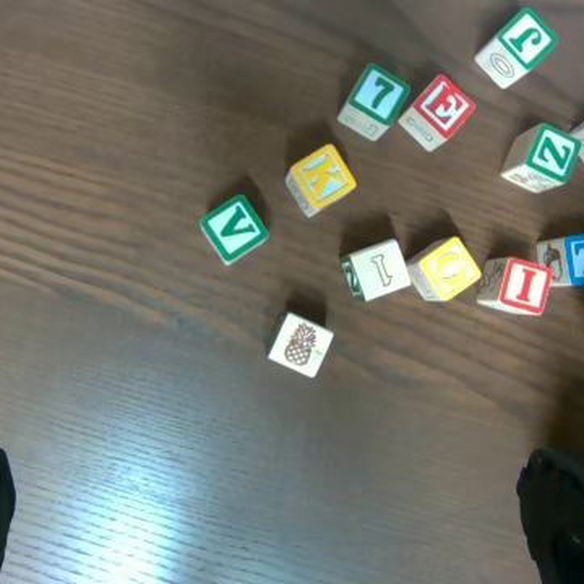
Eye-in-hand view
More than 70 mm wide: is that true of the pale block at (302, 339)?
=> No
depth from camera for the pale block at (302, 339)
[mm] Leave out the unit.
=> 310
